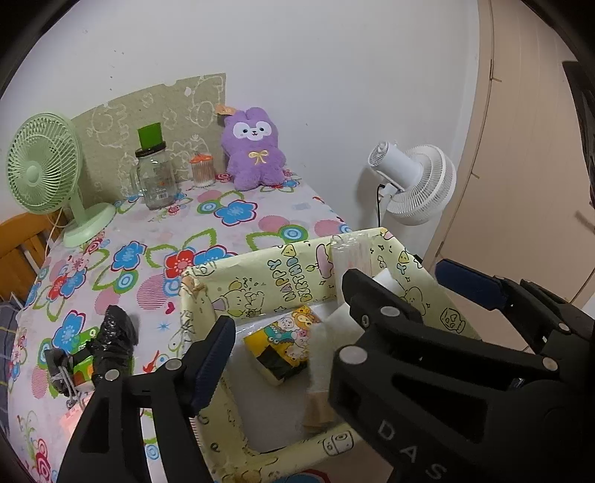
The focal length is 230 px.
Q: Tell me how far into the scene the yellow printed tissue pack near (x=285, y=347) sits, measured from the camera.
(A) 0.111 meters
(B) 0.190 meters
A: B
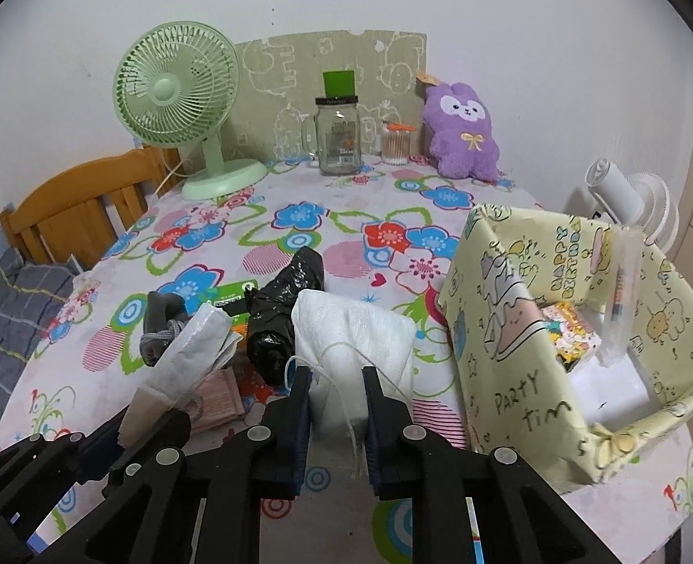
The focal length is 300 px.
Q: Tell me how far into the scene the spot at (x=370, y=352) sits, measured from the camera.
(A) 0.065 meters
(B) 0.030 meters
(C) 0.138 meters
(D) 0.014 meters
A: C
